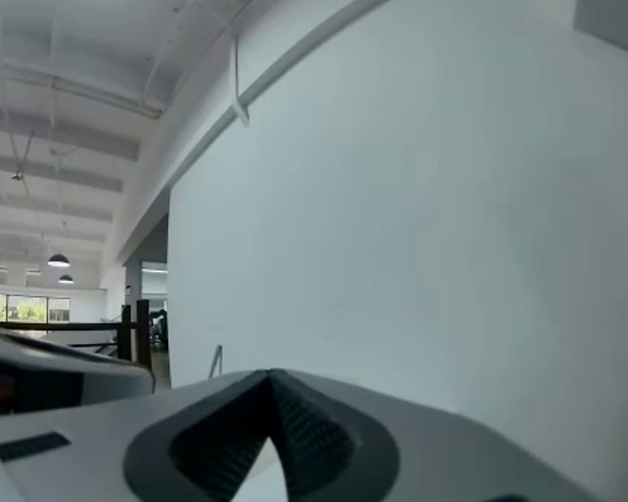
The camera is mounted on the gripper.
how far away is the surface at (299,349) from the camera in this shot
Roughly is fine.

Its depth is about 66 cm.

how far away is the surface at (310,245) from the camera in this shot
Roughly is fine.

Its depth is about 69 cm.

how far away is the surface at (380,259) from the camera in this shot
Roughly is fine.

Its depth is about 56 cm.

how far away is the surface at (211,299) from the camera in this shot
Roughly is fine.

Its depth is about 99 cm.

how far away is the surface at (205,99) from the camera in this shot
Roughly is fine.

Its depth is about 131 cm.

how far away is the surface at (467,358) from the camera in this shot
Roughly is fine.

Its depth is about 41 cm.

